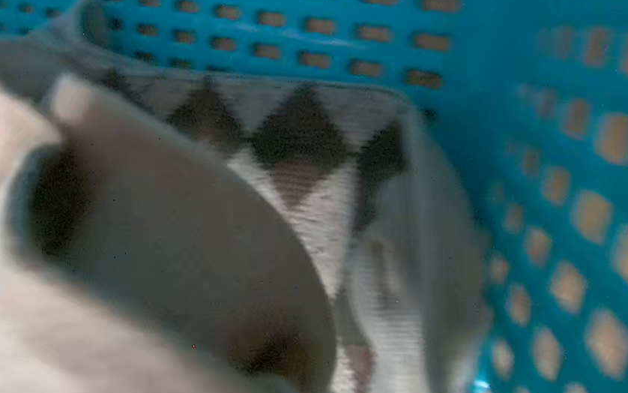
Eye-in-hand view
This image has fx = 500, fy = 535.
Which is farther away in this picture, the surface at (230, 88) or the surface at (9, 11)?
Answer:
the surface at (9, 11)
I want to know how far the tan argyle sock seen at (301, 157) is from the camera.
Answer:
145 mm
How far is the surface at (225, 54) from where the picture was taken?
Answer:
156 mm
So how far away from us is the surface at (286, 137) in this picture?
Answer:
147 mm
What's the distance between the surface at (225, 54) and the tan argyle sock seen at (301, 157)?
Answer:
42 mm
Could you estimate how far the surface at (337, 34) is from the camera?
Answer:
146 mm
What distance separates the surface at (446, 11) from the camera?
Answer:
136 mm
